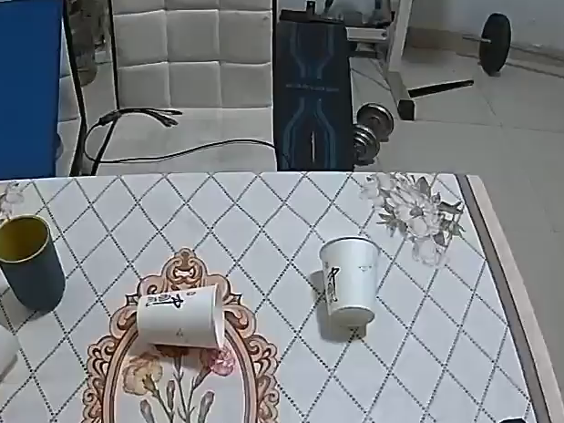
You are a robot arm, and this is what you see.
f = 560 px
Would the printed white paper cup be too wide to fit between fingers spread 8 cm apart?
A: Yes
B: No
B
In this wrist photo, which way must the printed white paper cup be shifted sideways to sit at the horizontal centre?
A: right
B: left
A
